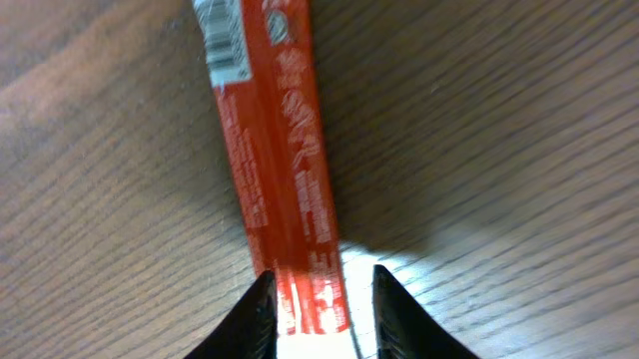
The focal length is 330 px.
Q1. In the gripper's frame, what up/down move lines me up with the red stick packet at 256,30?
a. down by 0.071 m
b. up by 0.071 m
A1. b. up by 0.071 m

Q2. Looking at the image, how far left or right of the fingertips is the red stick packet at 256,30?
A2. left by 0.016 m

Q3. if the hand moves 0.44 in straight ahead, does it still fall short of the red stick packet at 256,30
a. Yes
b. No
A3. a. Yes

